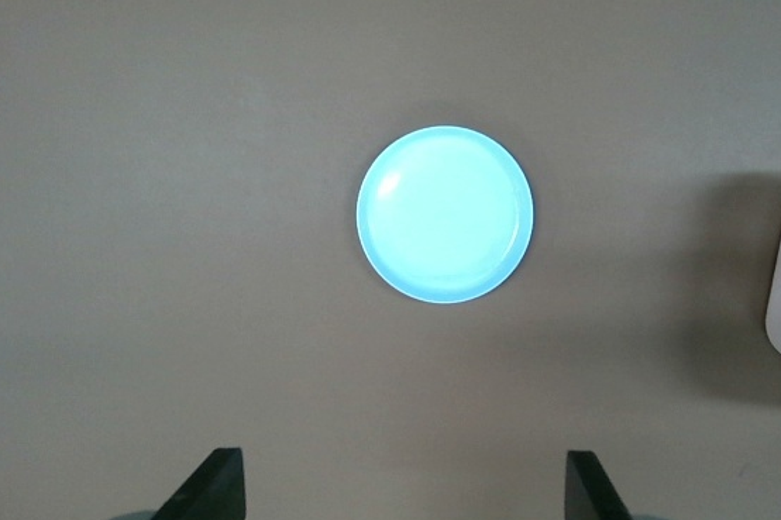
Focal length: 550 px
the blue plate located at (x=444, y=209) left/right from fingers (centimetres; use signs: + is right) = 1.6
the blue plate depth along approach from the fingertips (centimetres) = 43.3
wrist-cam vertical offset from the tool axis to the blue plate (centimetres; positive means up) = 9.5
